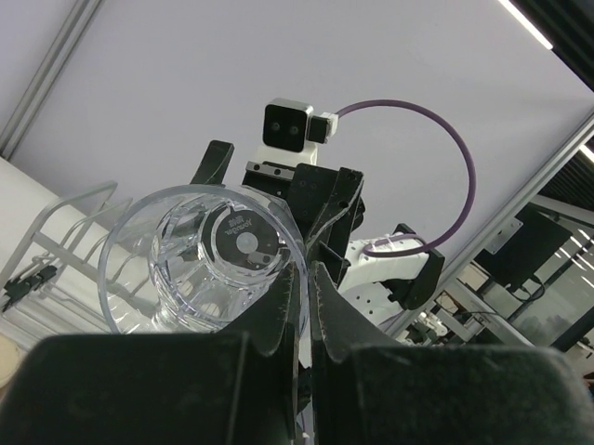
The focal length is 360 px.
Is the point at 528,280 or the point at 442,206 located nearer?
the point at 442,206

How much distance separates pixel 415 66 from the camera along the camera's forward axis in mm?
798

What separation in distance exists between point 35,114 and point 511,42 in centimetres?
107.8

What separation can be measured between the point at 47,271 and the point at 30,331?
0.293 feet

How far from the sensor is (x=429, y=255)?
567 millimetres

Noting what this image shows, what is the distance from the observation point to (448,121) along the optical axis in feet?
2.721

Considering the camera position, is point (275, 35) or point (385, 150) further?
point (385, 150)

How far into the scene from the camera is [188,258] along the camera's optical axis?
0.185 m

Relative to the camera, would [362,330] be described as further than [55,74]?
No

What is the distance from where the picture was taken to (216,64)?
79.9cm

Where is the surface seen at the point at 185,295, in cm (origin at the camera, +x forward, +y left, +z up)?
(17.8, 5.5, -3.6)

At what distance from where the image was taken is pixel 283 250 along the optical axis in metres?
0.187

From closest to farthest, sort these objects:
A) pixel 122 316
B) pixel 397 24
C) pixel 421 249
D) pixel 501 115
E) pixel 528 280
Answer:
pixel 122 316, pixel 421 249, pixel 397 24, pixel 501 115, pixel 528 280

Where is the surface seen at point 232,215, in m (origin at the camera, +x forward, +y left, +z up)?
(0.187, 0.033, 0.003)

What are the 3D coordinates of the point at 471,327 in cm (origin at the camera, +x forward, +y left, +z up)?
(101.4, -49.5, -29.7)

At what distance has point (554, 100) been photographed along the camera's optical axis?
816 millimetres

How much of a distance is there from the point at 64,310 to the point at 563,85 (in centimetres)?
110.0

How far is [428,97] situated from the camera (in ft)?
2.675

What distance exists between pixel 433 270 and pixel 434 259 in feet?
0.079

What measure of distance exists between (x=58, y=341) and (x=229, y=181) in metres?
0.854

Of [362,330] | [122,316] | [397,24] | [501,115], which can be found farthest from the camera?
[501,115]

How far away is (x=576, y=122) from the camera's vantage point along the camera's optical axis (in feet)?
2.719

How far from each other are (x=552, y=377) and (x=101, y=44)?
0.968 meters
